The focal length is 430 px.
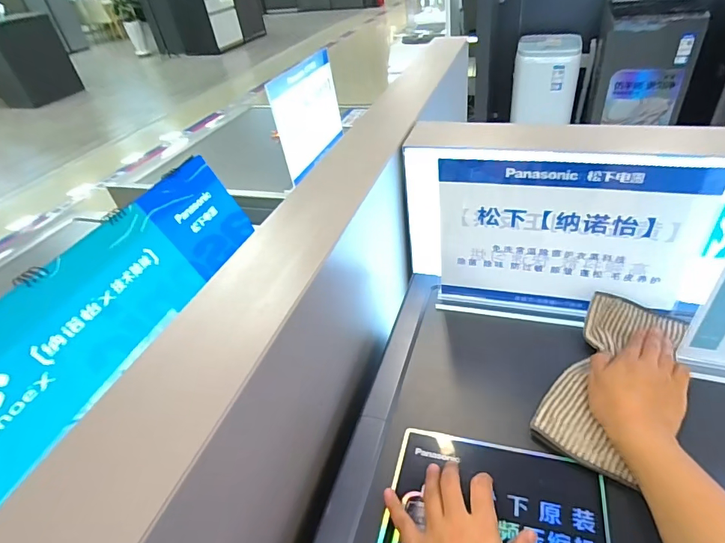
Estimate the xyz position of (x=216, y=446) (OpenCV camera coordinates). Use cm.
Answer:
(-10.9, 13.3, 33.3)

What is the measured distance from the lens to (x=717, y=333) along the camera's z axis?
16.98 inches

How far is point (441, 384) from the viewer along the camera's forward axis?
0.504m

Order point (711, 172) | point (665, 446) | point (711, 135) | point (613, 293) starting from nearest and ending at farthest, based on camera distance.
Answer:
point (665, 446)
point (711, 172)
point (613, 293)
point (711, 135)

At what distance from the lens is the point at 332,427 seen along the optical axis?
20.37 inches

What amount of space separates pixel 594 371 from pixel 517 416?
0.324ft

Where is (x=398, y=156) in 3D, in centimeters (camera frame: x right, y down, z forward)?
(5.8, -17.9, 65.8)

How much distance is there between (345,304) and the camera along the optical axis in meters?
0.520

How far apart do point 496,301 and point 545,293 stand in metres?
0.068

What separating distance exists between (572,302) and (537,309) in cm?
4.6

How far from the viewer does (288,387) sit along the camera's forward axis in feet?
1.351

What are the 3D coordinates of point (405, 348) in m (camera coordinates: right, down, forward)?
(0.058, 0.100, 0.554)

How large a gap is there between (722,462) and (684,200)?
12.82 inches

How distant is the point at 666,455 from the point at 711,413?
25.6cm

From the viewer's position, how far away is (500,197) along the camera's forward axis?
0.481 m

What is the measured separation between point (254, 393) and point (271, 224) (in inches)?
8.85

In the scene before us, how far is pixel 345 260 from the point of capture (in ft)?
1.642

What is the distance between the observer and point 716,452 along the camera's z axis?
48.4cm

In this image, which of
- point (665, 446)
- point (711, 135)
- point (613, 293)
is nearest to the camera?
point (665, 446)

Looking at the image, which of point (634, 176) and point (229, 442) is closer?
point (229, 442)

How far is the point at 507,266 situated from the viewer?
54.1 cm

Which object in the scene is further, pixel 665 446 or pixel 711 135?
pixel 711 135

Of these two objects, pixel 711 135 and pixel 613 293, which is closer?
pixel 613 293
